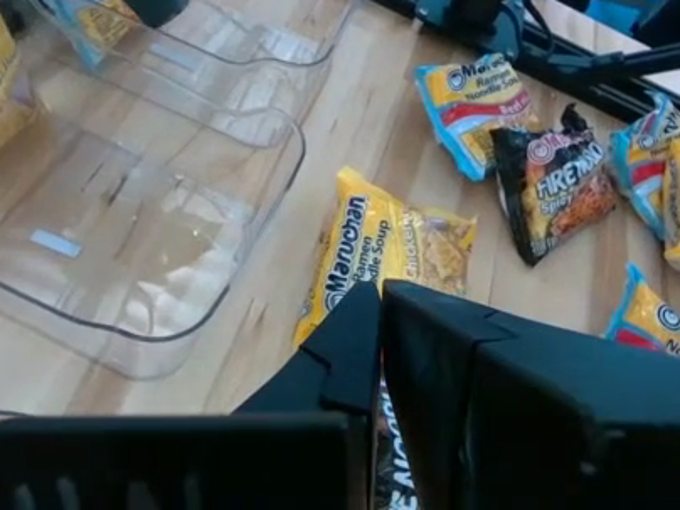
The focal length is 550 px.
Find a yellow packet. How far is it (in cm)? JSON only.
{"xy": [393, 241], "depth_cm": 40.8}
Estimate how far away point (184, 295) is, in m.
0.375
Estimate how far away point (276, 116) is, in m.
0.489
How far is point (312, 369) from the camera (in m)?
0.069
